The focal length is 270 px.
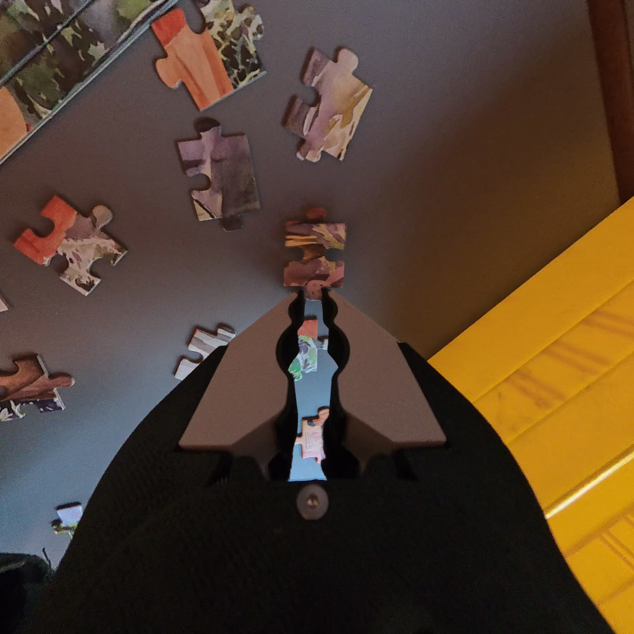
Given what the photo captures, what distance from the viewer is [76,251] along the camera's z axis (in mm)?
128

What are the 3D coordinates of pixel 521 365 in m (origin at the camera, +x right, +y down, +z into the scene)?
(0.103, 0.025, 0.134)

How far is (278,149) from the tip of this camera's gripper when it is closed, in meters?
0.07

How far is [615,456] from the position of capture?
0.09 meters

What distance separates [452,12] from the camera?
4.93 inches

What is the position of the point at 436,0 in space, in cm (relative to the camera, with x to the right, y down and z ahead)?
(5.5, -14.6, 12.3)

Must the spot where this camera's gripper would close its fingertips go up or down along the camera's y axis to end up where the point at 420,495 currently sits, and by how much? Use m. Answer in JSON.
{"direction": "down", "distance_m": 0.047}

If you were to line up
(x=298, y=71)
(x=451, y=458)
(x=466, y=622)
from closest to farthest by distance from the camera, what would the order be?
(x=466, y=622) < (x=451, y=458) < (x=298, y=71)

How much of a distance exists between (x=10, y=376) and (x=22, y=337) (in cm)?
2.4

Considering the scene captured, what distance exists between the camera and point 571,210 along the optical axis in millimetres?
172

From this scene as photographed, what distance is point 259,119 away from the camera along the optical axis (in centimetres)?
12.5

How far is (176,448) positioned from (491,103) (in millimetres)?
207

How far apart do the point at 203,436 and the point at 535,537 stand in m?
0.07

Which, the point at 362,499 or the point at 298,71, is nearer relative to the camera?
the point at 362,499

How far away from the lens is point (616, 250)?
0.15 meters

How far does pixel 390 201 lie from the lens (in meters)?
0.15

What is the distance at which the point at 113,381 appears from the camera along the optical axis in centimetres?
15.2

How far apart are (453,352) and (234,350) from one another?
0.14 meters

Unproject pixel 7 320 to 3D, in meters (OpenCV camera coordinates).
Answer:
(-0.154, 0.002, 0.132)

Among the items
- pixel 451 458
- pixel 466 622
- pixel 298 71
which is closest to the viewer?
pixel 466 622

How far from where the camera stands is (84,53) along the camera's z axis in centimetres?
10.7

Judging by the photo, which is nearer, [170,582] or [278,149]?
[170,582]

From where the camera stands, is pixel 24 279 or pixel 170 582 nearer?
pixel 170 582

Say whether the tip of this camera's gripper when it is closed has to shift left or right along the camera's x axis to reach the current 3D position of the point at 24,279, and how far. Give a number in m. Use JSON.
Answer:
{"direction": "left", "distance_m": 0.139}

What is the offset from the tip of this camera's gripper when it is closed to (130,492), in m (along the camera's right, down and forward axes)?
(-0.037, 0.050, -0.098)

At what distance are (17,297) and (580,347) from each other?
26.9cm

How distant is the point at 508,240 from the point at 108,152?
223 millimetres
